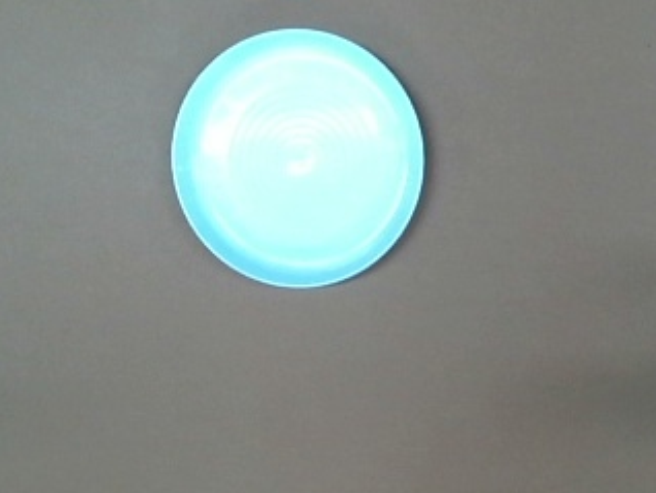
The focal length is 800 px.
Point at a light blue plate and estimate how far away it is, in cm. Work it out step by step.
Location: (298, 141)
Edges: (206, 67), (387, 248)
Size in pixels = sqrt((387 - 206)^2 + (248 - 67)^2) = 256 px
Actual size: about 18.3 cm
Distance from the camera = focal length * actual size / size in pixels = 800 * 18.3 / 256 = 57.2 cm
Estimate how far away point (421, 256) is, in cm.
60.3
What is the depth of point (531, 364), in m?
0.611
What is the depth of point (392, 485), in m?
0.633
